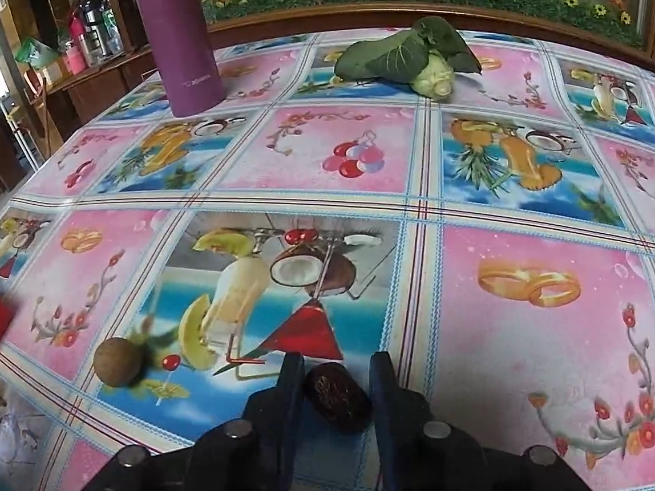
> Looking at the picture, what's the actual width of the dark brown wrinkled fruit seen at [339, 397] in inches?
0.7 inches
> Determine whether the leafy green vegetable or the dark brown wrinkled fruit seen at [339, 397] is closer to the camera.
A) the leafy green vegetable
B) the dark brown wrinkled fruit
B) the dark brown wrinkled fruit
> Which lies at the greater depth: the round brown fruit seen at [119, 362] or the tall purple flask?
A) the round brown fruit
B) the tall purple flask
B) the tall purple flask
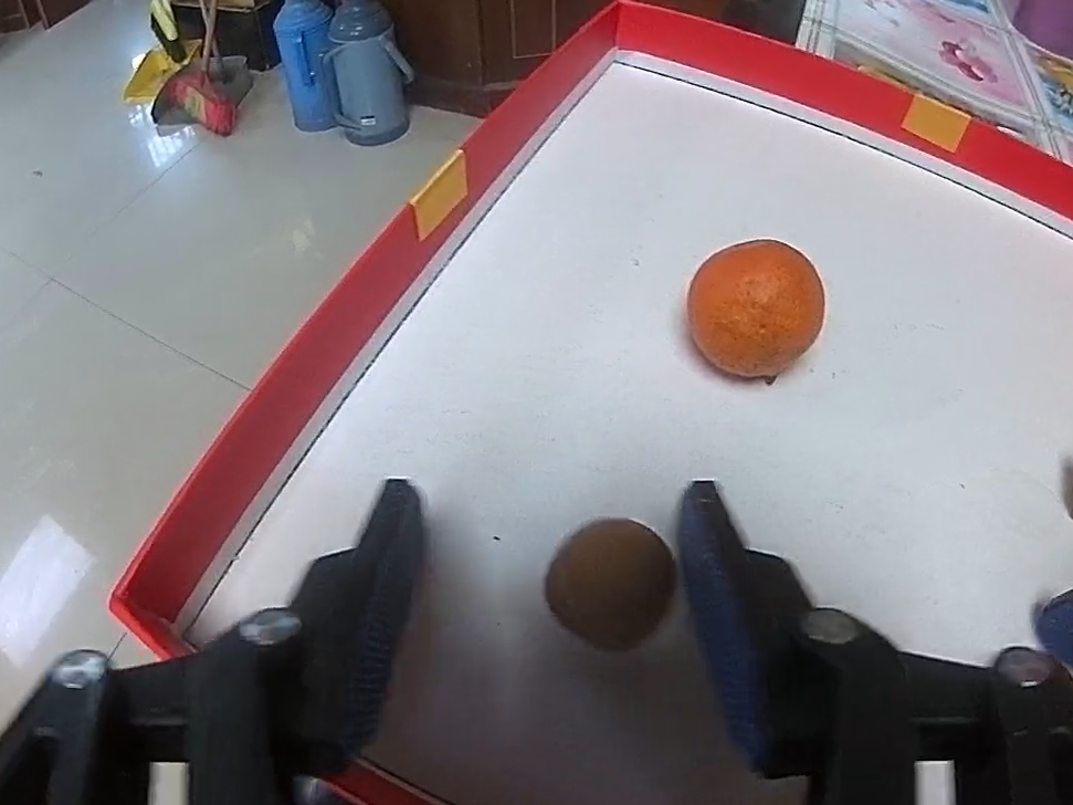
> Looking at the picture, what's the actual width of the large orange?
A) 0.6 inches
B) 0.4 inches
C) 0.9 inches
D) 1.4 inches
D) 1.4 inches
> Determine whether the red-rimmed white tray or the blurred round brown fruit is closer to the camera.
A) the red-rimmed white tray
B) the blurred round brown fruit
B) the blurred round brown fruit
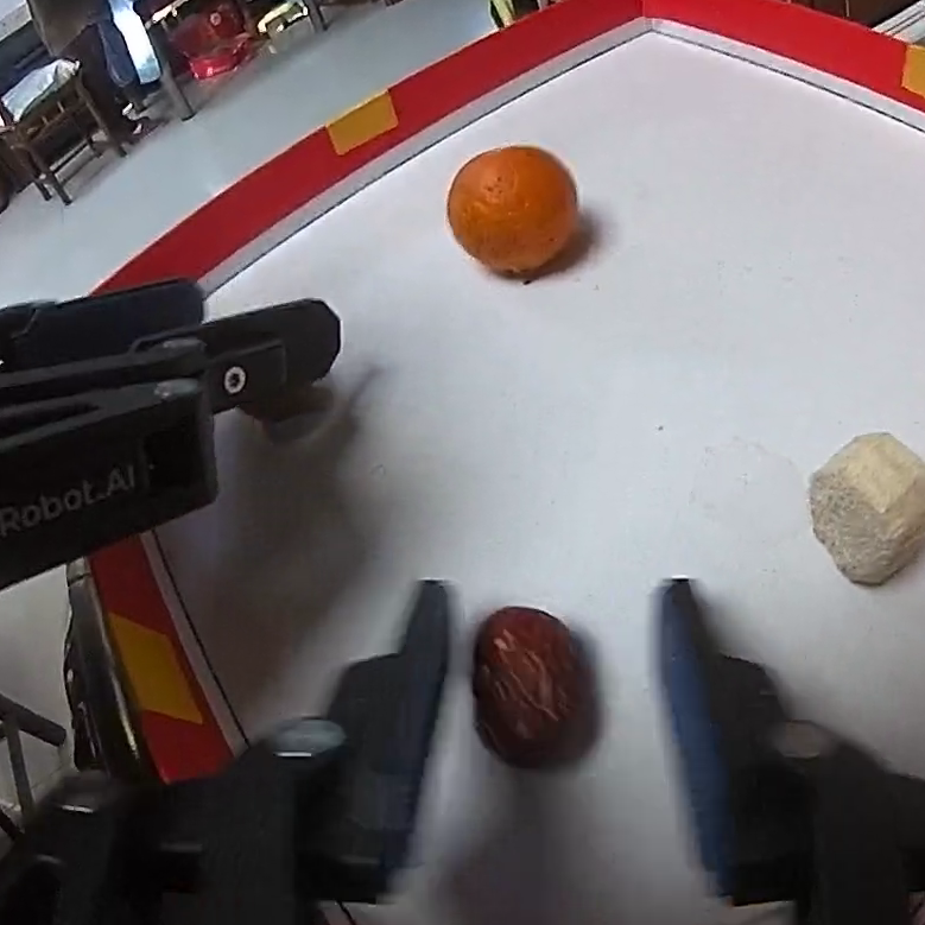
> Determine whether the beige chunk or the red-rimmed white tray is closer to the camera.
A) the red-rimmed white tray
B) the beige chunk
B) the beige chunk
